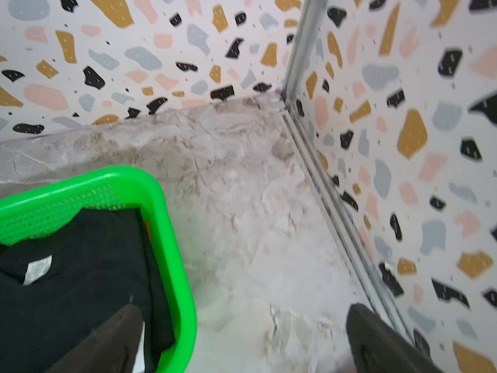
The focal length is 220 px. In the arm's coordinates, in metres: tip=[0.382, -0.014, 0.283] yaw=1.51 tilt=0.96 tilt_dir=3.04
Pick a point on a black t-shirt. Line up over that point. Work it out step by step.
Black t-shirt: pixel (6, 327)
Going straight down, the gripper lands at: (237, 316)
Gap right in the image ≈ -0.281 m
Gap up in the image ≈ -0.013 m
Image right, in the arm's axes = (cos(yaw), sin(yaw)) = (cos(1.51), sin(1.51)) = (0.061, 0.998)
Image up, in the arm's axes = (-sin(yaw), cos(yaw)) = (-0.998, 0.061)
Move = gap right × image right + gap up × image up = -0.281 × (0.061, 0.998) + (-0.013) × (-0.998, 0.061) = (-0.004, -0.281) m
New position = tip + move = (0.382, -0.014) + (-0.004, -0.281) = (0.378, -0.295) m
Length of the move = √((-0.004)² + (-0.281)²) = 0.281 m
Already lined up (within 0.02 m)? 0.281 ≥ 0.02, so no
